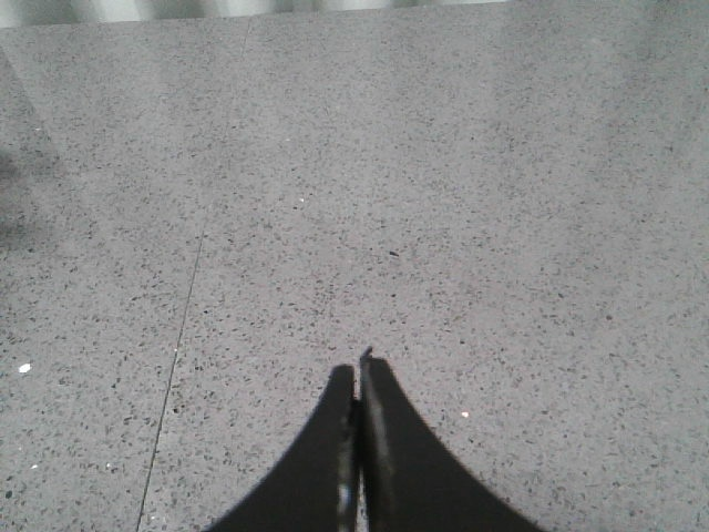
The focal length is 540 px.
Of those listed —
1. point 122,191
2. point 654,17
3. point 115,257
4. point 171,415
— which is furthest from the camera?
point 654,17

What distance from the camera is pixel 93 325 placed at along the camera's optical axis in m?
0.31

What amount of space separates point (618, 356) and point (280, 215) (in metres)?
0.22

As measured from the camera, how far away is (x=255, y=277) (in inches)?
12.98

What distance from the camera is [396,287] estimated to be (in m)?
0.32

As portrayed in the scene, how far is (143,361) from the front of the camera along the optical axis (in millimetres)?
292

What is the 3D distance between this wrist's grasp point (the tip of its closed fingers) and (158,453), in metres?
0.18

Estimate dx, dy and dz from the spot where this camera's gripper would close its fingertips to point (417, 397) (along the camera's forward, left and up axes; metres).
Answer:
(0.156, -0.030, -0.040)

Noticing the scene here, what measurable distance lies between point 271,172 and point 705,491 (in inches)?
12.27

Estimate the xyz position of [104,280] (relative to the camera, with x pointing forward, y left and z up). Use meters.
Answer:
(0.332, 0.149, -0.017)

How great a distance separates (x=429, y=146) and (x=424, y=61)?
13.1cm

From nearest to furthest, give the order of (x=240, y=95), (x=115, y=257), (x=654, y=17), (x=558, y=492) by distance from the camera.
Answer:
(x=558, y=492)
(x=115, y=257)
(x=240, y=95)
(x=654, y=17)

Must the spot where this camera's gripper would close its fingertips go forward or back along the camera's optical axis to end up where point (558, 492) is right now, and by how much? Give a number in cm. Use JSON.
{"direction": "forward", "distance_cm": 12.3}

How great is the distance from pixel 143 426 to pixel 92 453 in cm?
2.4

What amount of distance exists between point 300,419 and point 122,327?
11.8cm

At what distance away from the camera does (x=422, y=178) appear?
0.39 metres

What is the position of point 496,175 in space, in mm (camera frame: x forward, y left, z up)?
(389, -104, 55)

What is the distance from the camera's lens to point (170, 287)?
12.84 inches

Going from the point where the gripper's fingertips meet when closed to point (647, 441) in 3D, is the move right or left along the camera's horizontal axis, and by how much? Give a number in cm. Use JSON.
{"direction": "right", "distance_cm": 13.4}

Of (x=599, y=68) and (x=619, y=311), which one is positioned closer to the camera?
(x=619, y=311)

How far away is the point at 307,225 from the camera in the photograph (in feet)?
1.18

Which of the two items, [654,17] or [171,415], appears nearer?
[171,415]

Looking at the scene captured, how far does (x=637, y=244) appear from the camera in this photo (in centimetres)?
33.9

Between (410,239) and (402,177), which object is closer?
(410,239)

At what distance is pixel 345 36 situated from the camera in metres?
0.54

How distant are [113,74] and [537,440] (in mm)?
465

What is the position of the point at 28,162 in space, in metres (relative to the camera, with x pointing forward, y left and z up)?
(0.417, 0.244, 0.069)
